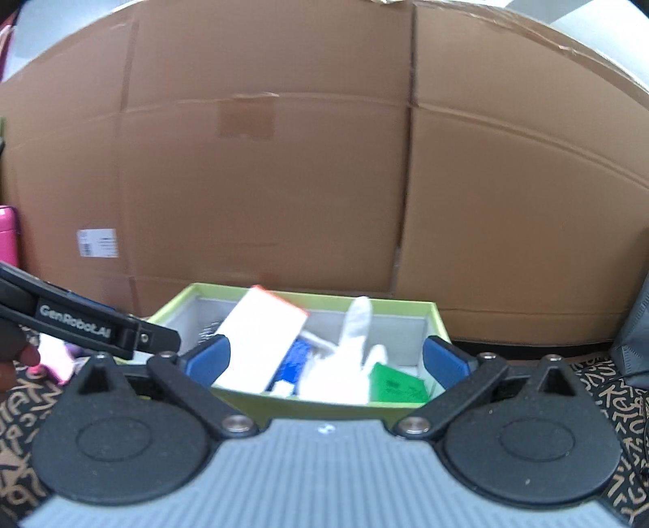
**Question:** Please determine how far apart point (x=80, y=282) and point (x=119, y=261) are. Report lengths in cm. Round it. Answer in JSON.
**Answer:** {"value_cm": 11}

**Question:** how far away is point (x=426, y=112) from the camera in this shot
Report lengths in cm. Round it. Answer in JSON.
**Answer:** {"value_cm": 24}

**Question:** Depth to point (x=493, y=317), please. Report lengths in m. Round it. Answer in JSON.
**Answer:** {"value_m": 0.29}

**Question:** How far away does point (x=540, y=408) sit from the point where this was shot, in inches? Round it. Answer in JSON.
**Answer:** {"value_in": 2}

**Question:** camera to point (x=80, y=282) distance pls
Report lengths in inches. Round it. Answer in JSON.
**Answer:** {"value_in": 14}

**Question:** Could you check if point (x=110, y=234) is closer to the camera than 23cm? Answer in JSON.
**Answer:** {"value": false}

